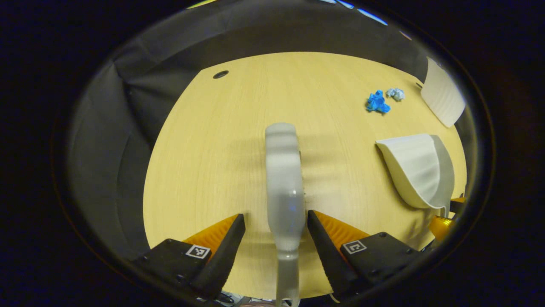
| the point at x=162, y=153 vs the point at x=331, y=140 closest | point at x=331, y=140 |
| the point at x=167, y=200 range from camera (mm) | 196 |
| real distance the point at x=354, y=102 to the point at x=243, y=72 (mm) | 329 |
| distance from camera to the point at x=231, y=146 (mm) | 227 |
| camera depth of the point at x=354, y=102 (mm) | 238 |
